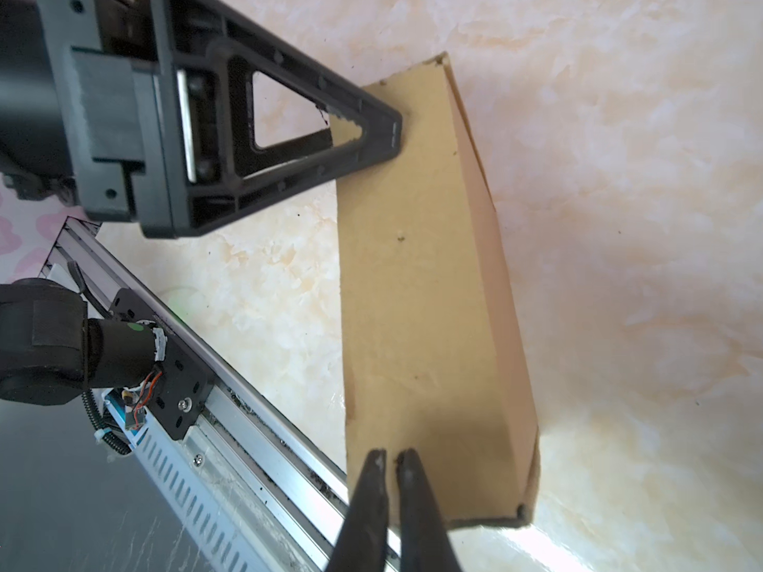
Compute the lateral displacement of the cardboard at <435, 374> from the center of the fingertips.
I'd say 0.6 inches right.

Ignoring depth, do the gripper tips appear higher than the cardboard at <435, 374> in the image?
No.

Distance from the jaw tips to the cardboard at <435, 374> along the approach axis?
0.9 inches more.

